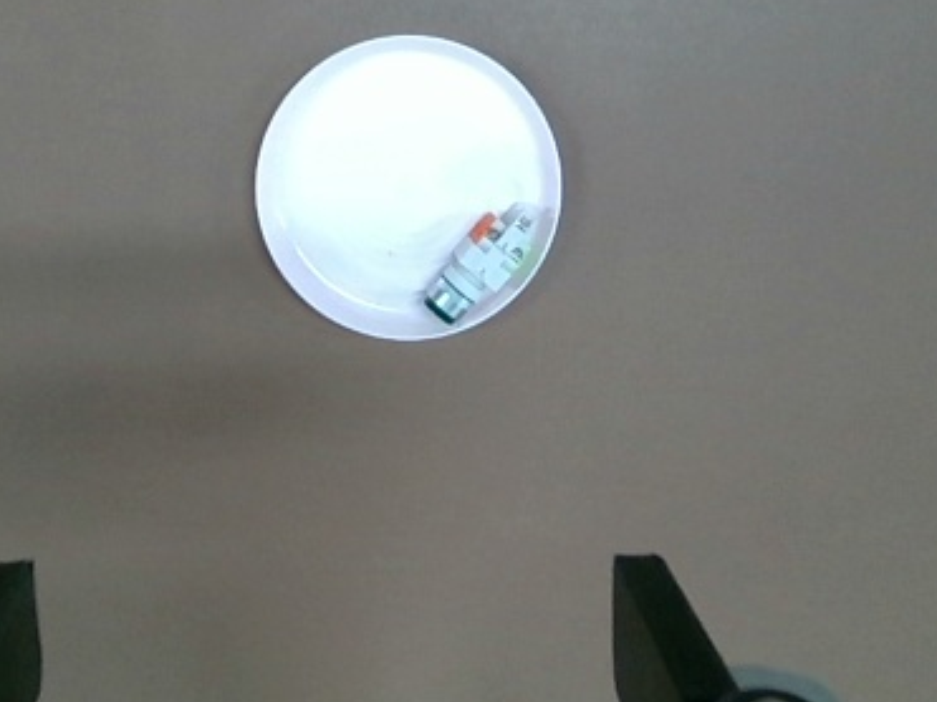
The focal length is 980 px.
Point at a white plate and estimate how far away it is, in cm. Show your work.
Pixel: (410, 135)
Edges: (272, 119), (543, 255)
Span in the image = √((543 − 272)² + (255 − 119)²) = 303 px
Physical span ≈ 18.3 cm
Distance = focal length × physical span ÷ span in the image = 980 × 18.3 ÷ 303 = 59.2 cm
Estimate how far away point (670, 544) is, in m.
0.64
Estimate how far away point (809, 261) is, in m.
0.61
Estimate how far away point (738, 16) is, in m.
0.59
